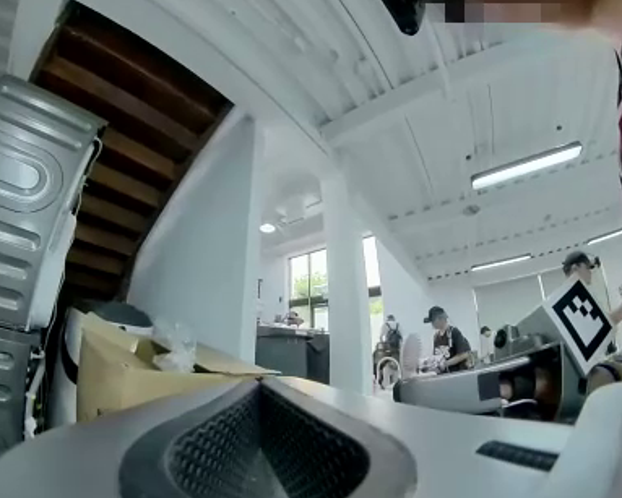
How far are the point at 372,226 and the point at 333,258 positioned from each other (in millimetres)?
1246

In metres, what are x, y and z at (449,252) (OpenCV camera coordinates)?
(2.675, 0.042, 4.657)

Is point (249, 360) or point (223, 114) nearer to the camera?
point (249, 360)

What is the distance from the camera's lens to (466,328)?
5.451 meters

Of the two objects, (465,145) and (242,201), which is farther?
(465,145)

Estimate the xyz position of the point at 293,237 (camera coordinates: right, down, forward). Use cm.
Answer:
(-29.4, -19.3, 412.4)

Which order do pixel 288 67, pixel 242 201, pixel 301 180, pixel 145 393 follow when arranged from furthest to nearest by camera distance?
1. pixel 301 180
2. pixel 288 67
3. pixel 242 201
4. pixel 145 393

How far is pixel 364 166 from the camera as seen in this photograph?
8.055 ft

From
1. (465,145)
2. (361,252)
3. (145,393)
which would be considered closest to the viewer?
(145,393)

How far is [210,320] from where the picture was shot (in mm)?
1171

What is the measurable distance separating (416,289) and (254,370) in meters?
5.297

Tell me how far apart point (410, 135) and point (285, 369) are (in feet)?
7.016

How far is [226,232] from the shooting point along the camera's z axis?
4.389 ft

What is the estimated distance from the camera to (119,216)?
61.44 inches

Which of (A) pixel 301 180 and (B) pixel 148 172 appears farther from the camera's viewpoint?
(A) pixel 301 180

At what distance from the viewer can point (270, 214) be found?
11.290 feet

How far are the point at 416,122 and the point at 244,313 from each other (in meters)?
2.039

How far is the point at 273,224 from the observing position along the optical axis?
11.705 feet

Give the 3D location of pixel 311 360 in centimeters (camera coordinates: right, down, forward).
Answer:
(2.2, 81.4, 170.2)

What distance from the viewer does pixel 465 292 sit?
18.829 feet

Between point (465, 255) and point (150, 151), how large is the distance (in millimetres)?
5330

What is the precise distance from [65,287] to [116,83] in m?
1.797

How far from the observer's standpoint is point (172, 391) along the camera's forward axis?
49.7 centimetres
